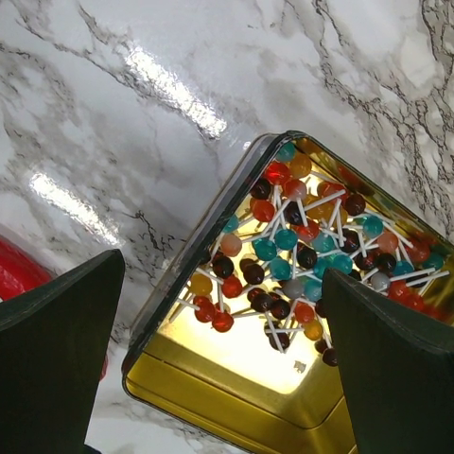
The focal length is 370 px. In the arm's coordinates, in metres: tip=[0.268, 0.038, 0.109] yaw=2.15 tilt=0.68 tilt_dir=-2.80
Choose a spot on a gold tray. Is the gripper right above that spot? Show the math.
Gold tray: pixel (267, 401)
Going straight down, the gripper lands at: (204, 249)
Error right in the image ≈ 0.050 m
Error up in the image ≈ -0.135 m
Image right, in the arm's axes = (cos(yaw), sin(yaw)) = (cos(2.15), sin(2.15)) = (-0.547, 0.837)
Image up, in the arm's axes = (-sin(yaw), cos(yaw)) = (-0.837, -0.547)
Move = error right × image right + error up × image up = 0.050 × (-0.547, 0.837) + (-0.135) × (-0.837, -0.547) = (0.086, 0.116) m
New position = tip + move = (0.268, 0.038) + (0.086, 0.116) = (0.354, 0.154) m
Distance to move = √(0.086² + 0.116²) = 0.144 m
Lined up (within 0.02 m)? 0.144 ≥ 0.02, so no
